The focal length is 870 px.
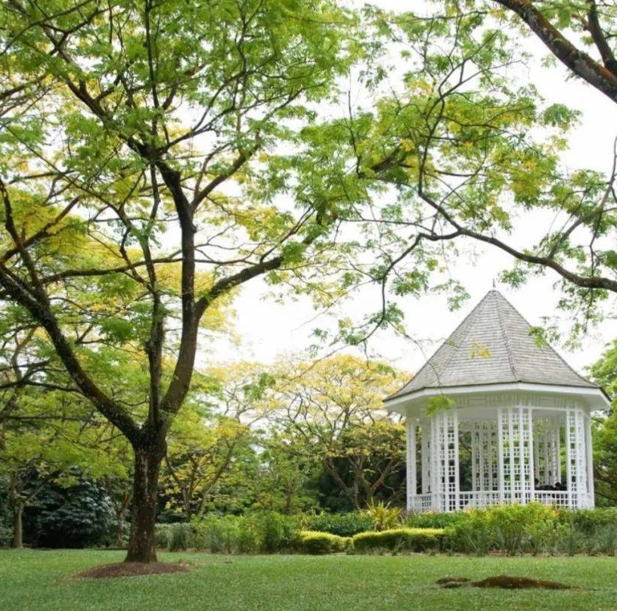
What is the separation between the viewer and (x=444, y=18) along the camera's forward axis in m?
9.98

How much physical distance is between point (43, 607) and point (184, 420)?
1117 centimetres

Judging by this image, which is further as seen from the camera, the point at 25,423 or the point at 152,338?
the point at 25,423

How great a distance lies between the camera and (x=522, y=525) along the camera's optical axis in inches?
629

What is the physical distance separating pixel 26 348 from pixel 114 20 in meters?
12.9

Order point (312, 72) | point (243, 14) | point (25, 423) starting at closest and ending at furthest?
point (243, 14)
point (312, 72)
point (25, 423)

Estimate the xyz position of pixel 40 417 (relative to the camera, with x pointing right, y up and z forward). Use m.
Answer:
(-6.12, -2.56, 19.97)

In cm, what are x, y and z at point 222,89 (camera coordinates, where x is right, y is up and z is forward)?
(-123, 309, 1238)

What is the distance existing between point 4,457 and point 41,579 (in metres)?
9.43

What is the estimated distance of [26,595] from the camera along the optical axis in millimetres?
10609

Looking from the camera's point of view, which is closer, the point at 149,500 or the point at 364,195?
the point at 364,195

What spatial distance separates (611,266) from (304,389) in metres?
17.6

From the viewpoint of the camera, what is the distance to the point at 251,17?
10.2 meters

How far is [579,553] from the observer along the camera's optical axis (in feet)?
51.4

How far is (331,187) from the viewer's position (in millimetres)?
11231

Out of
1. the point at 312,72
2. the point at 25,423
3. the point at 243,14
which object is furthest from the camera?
the point at 25,423

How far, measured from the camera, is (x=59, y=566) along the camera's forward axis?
47.9 ft

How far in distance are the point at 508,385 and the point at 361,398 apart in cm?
822

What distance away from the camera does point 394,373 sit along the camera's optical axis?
1266 centimetres

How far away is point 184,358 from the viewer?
14031 mm

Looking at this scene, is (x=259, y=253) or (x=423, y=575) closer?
(x=423, y=575)

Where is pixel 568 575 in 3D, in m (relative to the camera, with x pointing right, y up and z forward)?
(3.40, -3.52, 11.34)

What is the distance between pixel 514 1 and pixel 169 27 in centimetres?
491
